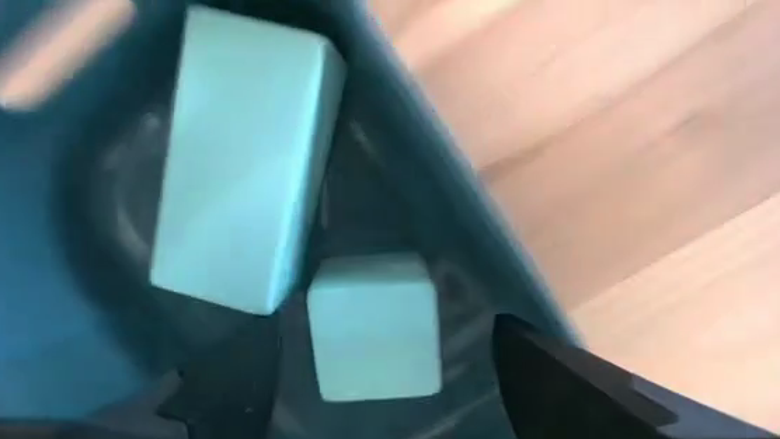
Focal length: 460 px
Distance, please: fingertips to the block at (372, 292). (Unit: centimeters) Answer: Distance is 1.4 cm.
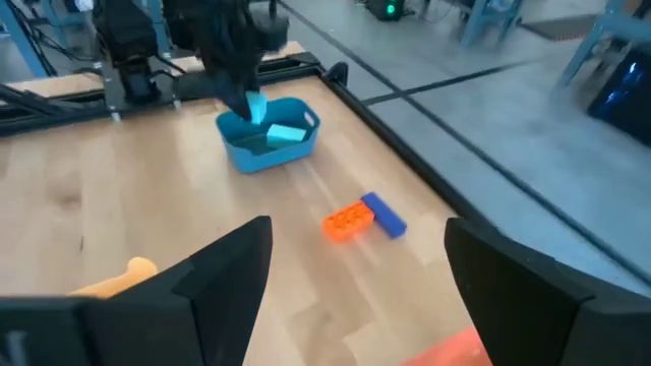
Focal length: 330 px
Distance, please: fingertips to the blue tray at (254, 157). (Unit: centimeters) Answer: Distance is 40.1 cm.
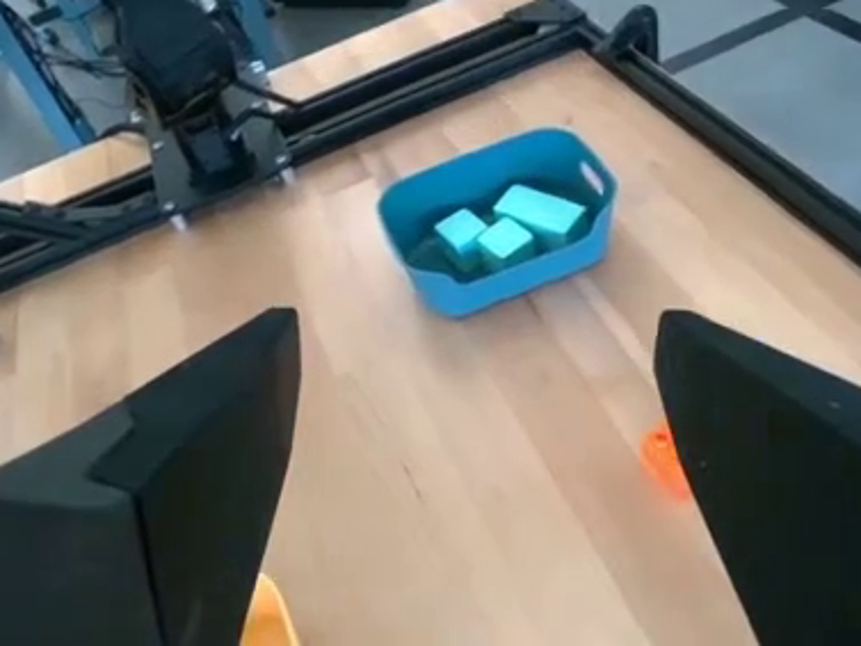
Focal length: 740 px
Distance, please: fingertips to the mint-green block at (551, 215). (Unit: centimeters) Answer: Distance is 42.0 cm.
